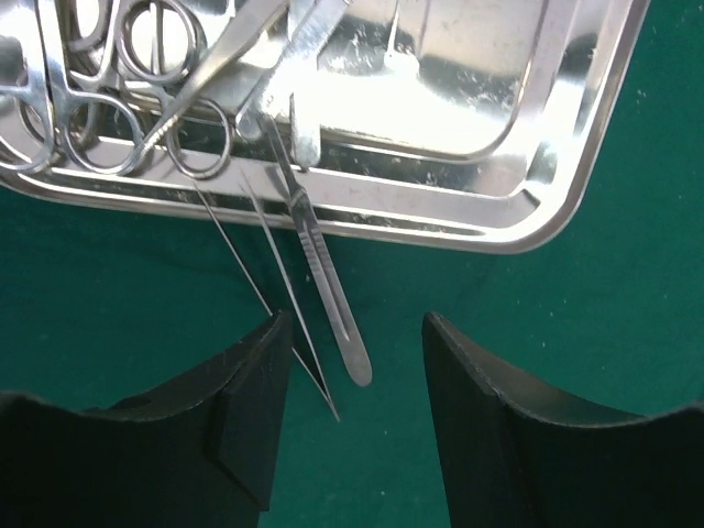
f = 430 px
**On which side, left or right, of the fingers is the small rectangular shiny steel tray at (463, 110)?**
Right

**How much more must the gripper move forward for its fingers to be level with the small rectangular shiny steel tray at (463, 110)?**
8.4 centimetres

